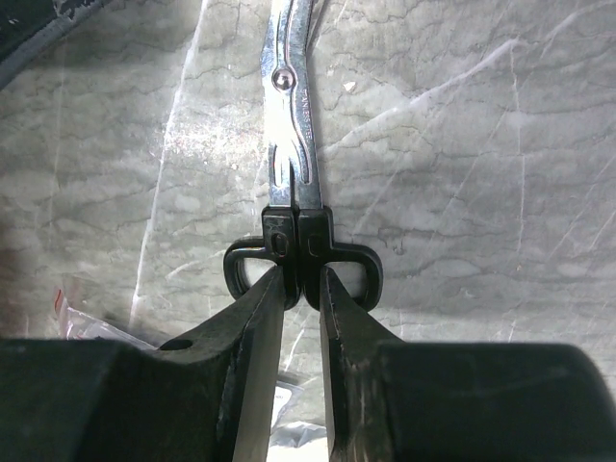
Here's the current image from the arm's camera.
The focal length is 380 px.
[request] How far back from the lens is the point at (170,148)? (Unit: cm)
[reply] 13.4 cm
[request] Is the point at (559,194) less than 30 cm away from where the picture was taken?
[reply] yes
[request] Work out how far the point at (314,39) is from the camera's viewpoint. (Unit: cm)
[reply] 11.0 cm
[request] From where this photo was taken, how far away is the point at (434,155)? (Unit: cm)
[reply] 12.2 cm
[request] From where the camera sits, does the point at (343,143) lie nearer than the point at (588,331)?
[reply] yes
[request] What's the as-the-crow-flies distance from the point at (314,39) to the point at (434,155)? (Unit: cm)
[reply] 5.1 cm
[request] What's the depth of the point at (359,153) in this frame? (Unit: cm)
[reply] 12.5 cm
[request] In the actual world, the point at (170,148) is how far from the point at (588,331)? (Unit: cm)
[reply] 17.2 cm
